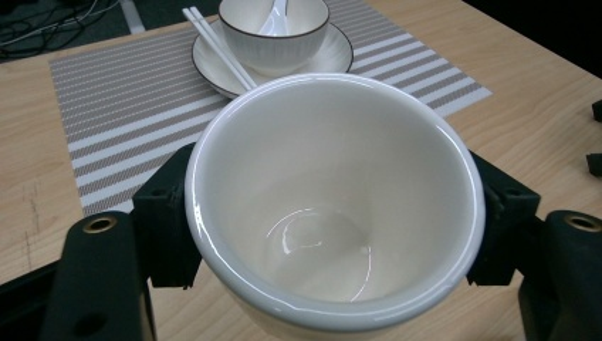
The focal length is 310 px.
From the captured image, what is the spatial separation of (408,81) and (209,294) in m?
0.32

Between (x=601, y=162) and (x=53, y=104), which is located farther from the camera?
(x=53, y=104)

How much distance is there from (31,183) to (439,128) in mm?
328

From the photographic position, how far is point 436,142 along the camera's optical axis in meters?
0.09

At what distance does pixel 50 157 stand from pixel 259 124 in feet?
0.95

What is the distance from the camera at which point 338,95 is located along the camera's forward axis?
0.10 m

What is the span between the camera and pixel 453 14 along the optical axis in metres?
0.49

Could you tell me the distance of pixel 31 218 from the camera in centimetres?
24.8

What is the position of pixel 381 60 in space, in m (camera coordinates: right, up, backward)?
(0.105, 0.145, -0.402)

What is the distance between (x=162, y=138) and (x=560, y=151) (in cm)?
41.5

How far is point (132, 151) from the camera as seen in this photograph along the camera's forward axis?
0.960 feet

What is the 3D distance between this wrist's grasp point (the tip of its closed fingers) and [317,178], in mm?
15

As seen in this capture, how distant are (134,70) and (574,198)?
0.49m

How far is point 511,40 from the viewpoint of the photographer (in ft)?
1.49

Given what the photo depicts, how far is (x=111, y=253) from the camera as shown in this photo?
0.06 meters

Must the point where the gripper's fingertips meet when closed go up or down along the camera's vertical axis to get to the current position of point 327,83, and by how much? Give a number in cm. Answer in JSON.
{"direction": "up", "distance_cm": 2.3}

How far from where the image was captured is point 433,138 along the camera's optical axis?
89 mm

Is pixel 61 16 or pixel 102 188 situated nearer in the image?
pixel 102 188

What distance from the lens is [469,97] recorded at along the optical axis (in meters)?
0.37

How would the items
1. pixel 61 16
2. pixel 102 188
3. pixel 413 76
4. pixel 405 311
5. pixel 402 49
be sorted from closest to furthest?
pixel 405 311
pixel 102 188
pixel 413 76
pixel 402 49
pixel 61 16

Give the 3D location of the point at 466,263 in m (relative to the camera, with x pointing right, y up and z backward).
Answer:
(0.037, -0.021, -0.069)

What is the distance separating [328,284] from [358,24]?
0.43m

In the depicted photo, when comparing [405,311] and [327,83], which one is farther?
[327,83]

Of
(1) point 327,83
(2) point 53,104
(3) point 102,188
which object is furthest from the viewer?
(2) point 53,104

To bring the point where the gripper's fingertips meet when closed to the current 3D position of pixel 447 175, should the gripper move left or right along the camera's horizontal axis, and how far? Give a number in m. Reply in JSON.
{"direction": "right", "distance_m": 0.036}

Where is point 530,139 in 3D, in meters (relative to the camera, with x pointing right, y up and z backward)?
(0.251, 0.034, -0.334)

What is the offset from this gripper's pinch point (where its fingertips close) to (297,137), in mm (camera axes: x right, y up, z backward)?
(-6, 7, 3)
